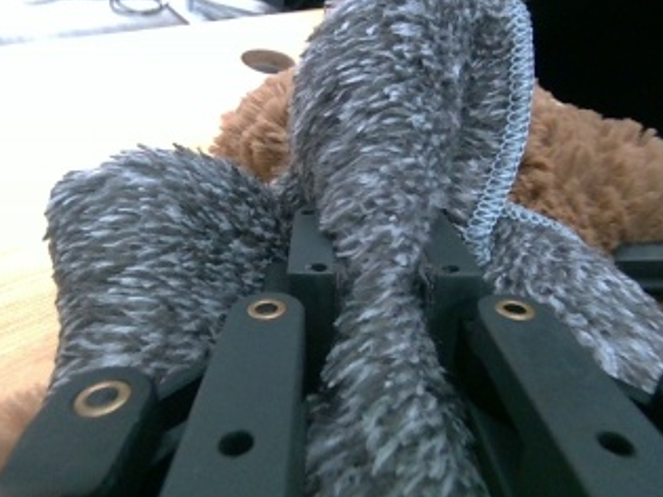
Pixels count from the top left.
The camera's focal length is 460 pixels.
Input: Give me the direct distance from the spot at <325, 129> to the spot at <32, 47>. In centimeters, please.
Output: roughly 36.2 cm
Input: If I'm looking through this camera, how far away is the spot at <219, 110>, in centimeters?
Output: roughly 33.9 cm
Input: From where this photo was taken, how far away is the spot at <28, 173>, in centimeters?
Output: roughly 25.9 cm
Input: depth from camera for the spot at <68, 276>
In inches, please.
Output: roughly 3.9 in
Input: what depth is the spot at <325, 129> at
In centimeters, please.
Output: roughly 10.0 cm
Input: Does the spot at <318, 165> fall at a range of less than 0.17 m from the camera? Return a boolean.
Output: true
